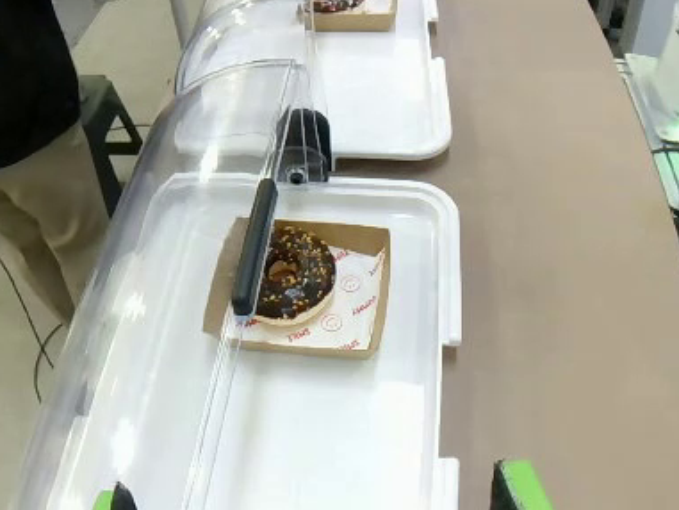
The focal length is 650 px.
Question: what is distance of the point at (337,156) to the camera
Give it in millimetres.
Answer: about 658 millimetres

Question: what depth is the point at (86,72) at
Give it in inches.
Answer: about 90.5 inches

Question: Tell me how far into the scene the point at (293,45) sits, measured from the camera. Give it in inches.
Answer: about 20.9 inches

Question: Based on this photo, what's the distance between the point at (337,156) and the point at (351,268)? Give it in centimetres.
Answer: about 14.2 centimetres

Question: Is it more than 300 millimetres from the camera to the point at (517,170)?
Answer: yes

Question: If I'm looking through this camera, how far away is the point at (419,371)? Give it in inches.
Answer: about 20.3 inches

